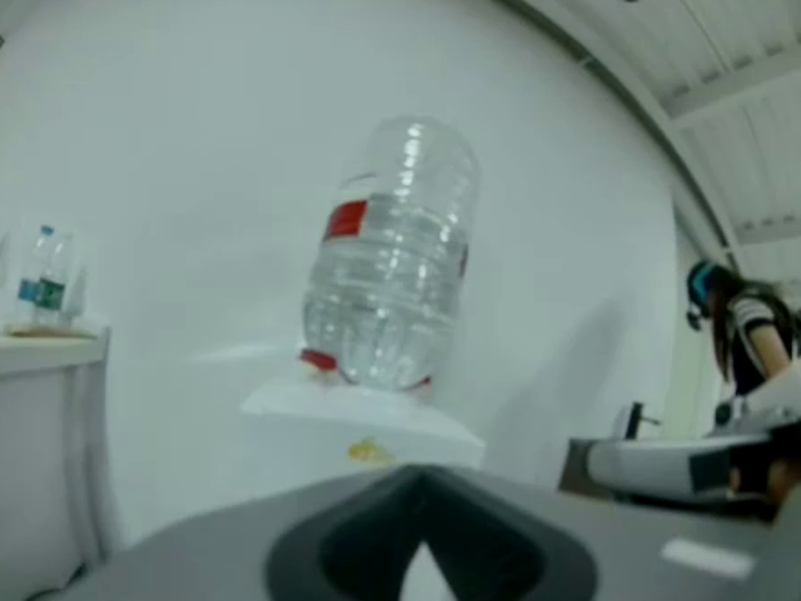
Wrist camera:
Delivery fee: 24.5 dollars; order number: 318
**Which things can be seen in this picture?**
Large water jug, white stand, small plastic bottles, a person, white wall, robot gripper

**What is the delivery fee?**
24.5 dollars

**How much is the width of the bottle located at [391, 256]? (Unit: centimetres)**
21.2 cm wide.

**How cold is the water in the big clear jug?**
Can't tell from a photo

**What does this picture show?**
A tilted view of a large clear water jug on a white stand against a white wall, with small bottles to the left and a person to the right.

